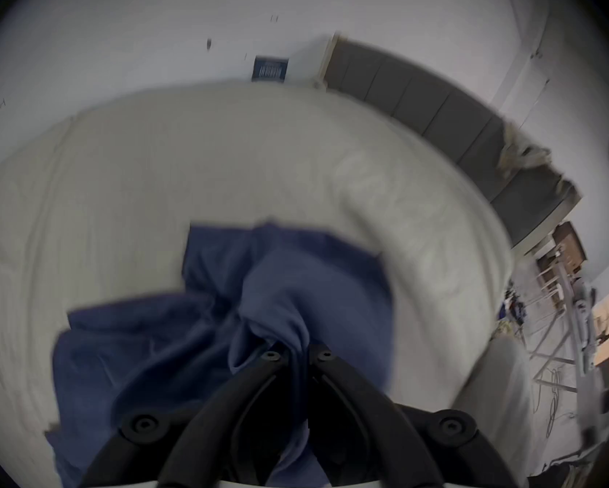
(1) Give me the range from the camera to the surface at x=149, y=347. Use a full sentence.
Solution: From the viewpoint of this photo, the surface at x=149, y=347 is 132 mm away.
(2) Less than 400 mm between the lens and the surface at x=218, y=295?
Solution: Yes
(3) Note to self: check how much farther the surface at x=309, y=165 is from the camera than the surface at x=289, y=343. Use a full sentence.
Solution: The depth of the surface at x=309, y=165 minus the depth of the surface at x=289, y=343 comes out to 259 mm.
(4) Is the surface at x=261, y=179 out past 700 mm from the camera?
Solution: No
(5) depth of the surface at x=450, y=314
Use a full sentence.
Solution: The distance from the camera to the surface at x=450, y=314 is 258 mm.
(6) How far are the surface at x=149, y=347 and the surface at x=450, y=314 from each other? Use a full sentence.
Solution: The surface at x=149, y=347 and the surface at x=450, y=314 sit about 384 mm from each other.
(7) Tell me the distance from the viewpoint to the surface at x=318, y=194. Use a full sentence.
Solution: The camera sees the surface at x=318, y=194 at a depth of 317 mm.
